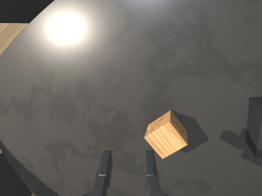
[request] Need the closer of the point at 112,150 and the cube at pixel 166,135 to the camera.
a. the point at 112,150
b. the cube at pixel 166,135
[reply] b
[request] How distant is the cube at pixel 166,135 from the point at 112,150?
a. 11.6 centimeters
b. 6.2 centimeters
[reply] a
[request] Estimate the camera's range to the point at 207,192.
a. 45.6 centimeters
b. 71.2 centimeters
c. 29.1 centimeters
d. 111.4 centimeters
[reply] c
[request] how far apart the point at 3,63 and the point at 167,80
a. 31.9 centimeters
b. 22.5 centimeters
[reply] a
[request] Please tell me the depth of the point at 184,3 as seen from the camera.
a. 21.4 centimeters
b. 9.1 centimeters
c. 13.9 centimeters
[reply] a
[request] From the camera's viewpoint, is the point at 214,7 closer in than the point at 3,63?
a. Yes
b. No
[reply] a
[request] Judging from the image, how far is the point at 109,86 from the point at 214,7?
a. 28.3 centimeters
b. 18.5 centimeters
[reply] b
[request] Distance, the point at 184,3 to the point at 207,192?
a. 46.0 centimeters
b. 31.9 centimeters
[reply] b
